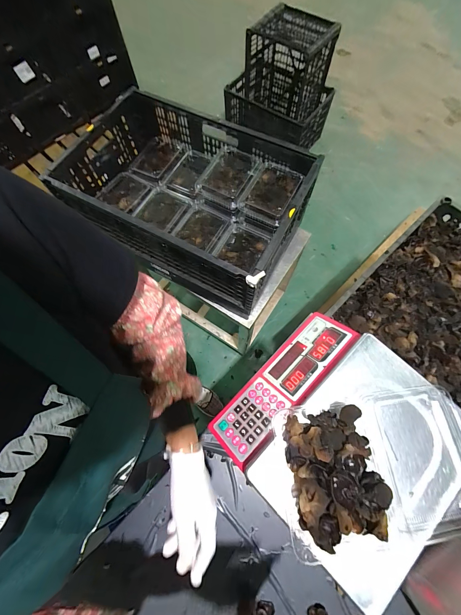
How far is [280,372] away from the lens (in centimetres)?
47.6

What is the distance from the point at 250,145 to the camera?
74.2cm

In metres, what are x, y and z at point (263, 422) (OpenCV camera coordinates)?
(0.053, 0.187, 0.433)

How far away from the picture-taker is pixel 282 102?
5.784 feet

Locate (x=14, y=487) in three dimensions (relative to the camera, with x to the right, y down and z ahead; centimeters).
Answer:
(-15.9, 13.2, 19.5)

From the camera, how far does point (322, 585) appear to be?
41.5 centimetres

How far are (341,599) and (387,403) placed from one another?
12.21 inches

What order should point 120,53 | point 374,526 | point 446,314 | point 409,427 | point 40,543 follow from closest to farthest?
1. point 40,543
2. point 374,526
3. point 409,427
4. point 446,314
5. point 120,53

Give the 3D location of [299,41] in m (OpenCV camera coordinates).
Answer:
(0.336, -1.301, 1.295)

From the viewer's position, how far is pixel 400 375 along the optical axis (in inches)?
16.28

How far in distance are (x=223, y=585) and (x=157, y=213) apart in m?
0.819

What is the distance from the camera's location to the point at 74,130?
67.70 inches

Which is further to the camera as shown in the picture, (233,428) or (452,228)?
(452,228)

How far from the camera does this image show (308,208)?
157.8 centimetres

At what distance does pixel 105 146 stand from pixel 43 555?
902 mm

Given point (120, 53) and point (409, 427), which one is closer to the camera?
point (409, 427)

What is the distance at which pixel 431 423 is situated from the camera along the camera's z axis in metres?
0.391

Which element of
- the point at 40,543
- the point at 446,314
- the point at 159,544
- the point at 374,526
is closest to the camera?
the point at 40,543

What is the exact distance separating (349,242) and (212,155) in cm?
102.5

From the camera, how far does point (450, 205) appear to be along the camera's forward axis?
737mm

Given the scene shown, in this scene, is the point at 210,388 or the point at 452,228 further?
the point at 210,388

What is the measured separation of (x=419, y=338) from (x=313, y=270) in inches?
34.52

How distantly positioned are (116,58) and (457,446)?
2.626m
